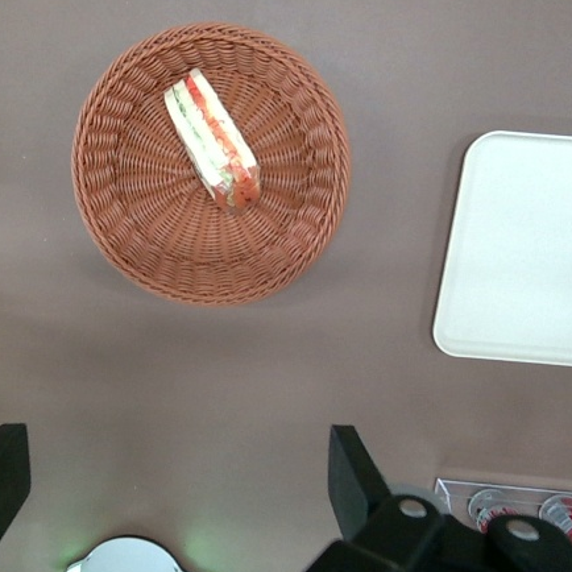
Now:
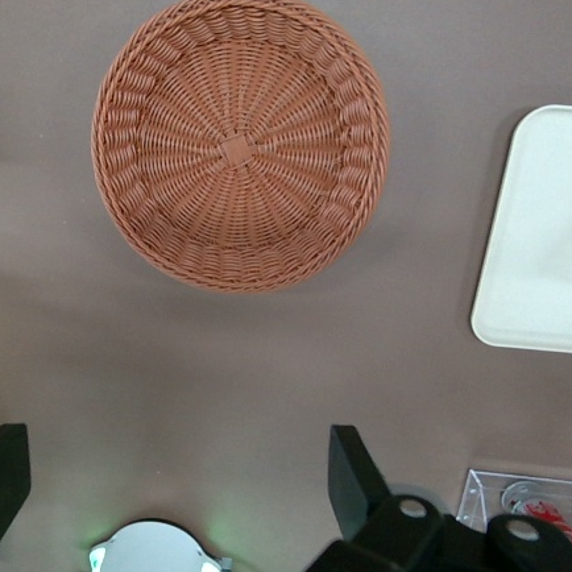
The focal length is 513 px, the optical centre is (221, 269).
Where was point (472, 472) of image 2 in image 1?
[439, 481]
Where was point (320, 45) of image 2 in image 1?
[285, 75]
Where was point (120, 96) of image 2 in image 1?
[99, 120]
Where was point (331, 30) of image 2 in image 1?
[294, 62]
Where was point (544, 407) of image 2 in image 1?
[505, 416]
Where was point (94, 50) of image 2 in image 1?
[75, 78]
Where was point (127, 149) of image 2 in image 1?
[105, 170]
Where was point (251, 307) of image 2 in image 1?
[224, 321]
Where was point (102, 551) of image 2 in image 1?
[77, 570]
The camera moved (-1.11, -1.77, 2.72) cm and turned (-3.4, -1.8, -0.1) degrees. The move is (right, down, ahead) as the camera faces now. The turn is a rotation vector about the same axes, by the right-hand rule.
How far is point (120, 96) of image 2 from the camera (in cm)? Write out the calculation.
Same point in image 1: (99, 120)
Lens distortion: small
Without the rotation = (99, 120) rotated by (3.4, 1.8, 0.1) degrees = (114, 87)
Shift in y = 87 - 96 = -9 px, too small to triangulate
Depth ≈ 50.6 cm
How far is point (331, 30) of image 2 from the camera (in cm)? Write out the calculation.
Same point in image 1: (294, 62)
Lens distortion: small
Without the rotation = (294, 62) rotated by (3.4, 1.8, 0.1) degrees = (313, 25)
Shift in x = 313 - 331 = -18 px
Pixels from centre = 313 - 221 = 92 px
Depth = (focal length × move right - pixels from centre × move ahead) / shift = (513 × (-1.11) - 92 × 2.72) / (-18) = (-569.43 - 250.24) / (-18) = -819.67 / (-18) = 45.5 cm
